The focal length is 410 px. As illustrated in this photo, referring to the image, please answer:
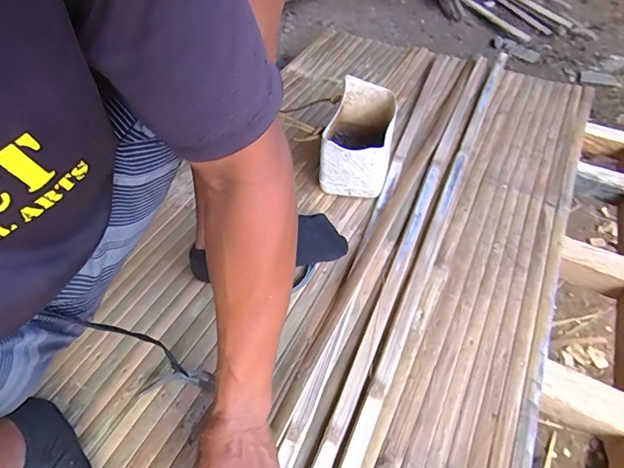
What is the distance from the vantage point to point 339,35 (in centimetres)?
112.5

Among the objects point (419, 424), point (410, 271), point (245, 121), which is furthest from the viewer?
point (410, 271)

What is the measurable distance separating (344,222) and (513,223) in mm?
282

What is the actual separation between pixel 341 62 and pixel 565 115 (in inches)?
21.00

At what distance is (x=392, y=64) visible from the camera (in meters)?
1.064

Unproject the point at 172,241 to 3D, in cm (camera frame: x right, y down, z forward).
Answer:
(-22.5, 1.2, 66.1)

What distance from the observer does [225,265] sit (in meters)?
0.328

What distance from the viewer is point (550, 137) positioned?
0.884 m

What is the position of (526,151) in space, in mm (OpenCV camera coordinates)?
(434, -168, 843)

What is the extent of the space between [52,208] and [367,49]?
41.54 inches

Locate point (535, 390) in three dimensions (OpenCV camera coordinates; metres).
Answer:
(0.277, 0.194, 0.517)

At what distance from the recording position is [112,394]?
0.493 meters

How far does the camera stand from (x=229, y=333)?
1.161ft

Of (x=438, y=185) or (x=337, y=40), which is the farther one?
(x=337, y=40)

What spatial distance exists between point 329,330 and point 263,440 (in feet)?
0.599

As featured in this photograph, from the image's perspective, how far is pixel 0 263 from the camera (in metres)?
0.232

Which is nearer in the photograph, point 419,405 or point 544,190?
point 419,405

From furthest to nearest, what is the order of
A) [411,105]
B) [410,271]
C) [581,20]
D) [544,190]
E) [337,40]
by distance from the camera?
[581,20] → [337,40] → [411,105] → [544,190] → [410,271]

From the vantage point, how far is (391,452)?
1.515 ft

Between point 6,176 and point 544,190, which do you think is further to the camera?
point 544,190

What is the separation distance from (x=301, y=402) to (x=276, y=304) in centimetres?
18.2

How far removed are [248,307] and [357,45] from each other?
37.16 inches

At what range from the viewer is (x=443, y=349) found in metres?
0.542
